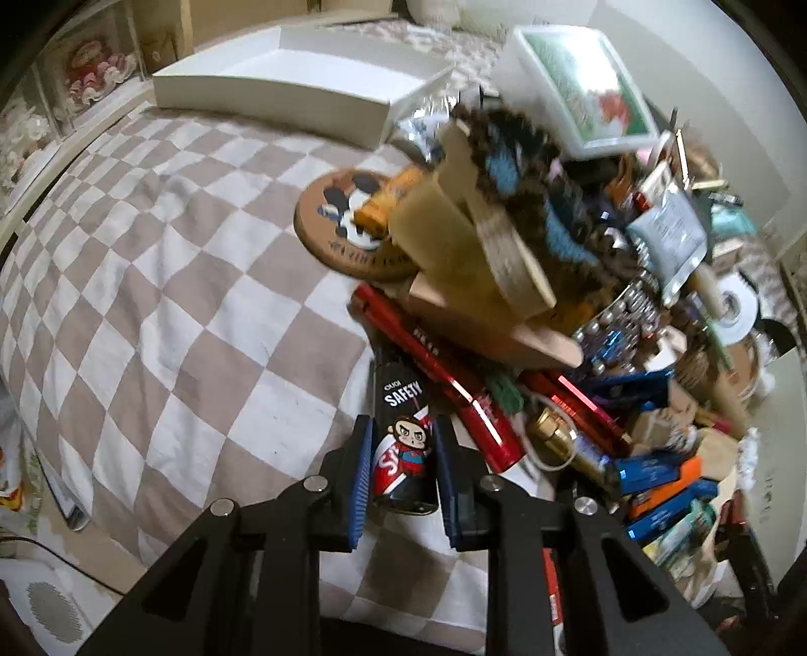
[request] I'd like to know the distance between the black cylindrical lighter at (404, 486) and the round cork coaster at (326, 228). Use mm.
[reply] 144 mm
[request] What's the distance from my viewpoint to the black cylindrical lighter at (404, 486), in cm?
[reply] 9.9 cm
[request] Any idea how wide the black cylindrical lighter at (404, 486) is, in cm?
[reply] 2.1 cm
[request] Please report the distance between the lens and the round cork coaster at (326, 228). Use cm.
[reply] 17.0 cm
